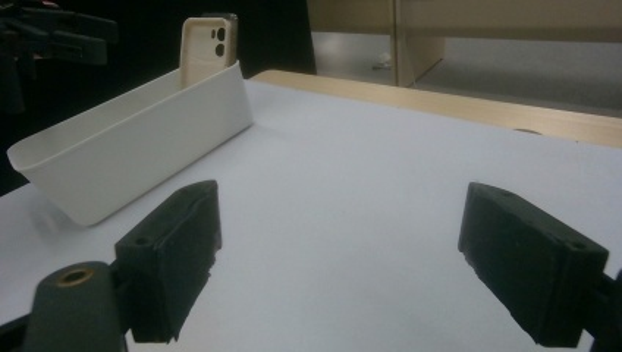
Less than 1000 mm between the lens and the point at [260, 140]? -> Yes
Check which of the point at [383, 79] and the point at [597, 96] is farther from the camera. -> The point at [383, 79]
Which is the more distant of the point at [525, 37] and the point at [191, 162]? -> The point at [525, 37]
